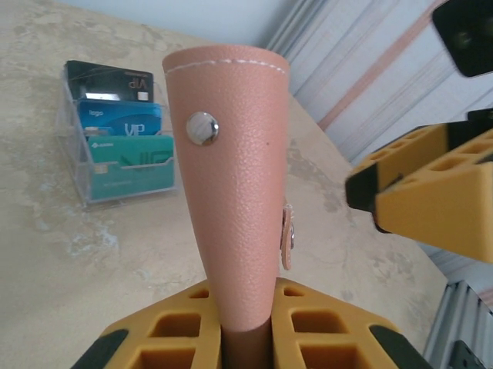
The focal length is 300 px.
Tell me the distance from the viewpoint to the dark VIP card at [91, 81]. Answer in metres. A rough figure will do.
Maybe 0.29 metres.
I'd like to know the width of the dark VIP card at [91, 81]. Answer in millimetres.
Close to 34 millimetres.
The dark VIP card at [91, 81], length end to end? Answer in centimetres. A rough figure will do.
I'd put the dark VIP card at [91, 81] at 9 centimetres.
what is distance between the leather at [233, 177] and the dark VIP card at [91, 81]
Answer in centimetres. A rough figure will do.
Just about 29 centimetres.
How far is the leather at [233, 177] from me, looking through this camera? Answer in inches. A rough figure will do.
2 inches, roughly.
